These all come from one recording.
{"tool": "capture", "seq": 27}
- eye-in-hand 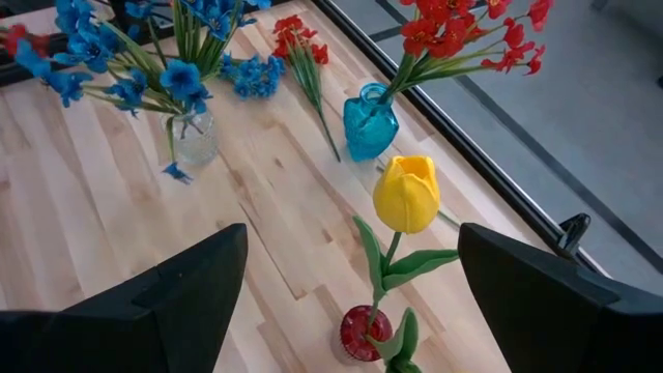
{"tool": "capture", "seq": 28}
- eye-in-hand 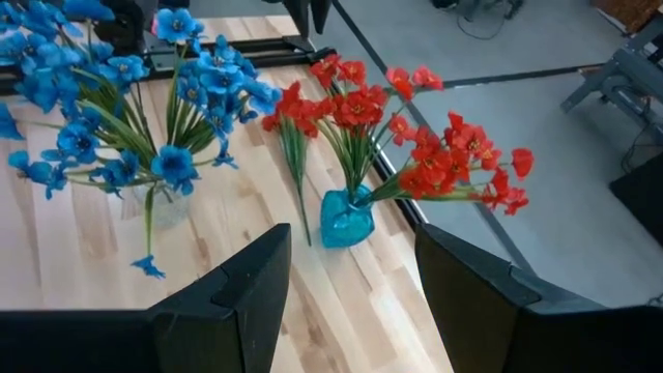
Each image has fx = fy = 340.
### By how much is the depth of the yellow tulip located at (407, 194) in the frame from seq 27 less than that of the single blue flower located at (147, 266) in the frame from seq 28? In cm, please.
13.6

